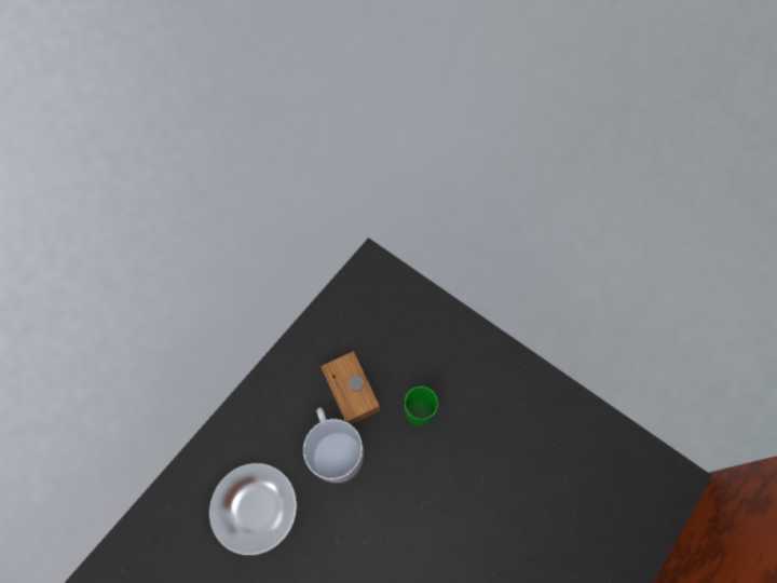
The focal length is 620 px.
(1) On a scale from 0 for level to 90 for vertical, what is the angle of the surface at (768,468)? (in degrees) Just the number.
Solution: 90
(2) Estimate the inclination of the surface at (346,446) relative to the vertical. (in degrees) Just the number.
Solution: 90
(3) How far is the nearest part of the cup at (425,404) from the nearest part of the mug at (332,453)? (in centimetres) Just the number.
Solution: 8.9
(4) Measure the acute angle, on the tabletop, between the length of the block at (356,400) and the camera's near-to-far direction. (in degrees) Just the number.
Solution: 24
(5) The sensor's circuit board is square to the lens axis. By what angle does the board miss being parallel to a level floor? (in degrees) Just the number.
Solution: 23
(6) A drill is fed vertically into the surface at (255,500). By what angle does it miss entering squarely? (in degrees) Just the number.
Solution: 0
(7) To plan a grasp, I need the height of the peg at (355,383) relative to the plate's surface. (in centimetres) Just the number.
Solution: 0.8
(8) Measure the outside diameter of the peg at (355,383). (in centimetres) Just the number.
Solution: 2.7
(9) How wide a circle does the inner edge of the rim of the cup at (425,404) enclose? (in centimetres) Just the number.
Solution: 5.3
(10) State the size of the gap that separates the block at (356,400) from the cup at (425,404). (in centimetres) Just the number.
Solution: 4.5
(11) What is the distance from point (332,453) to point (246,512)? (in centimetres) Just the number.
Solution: 17.5
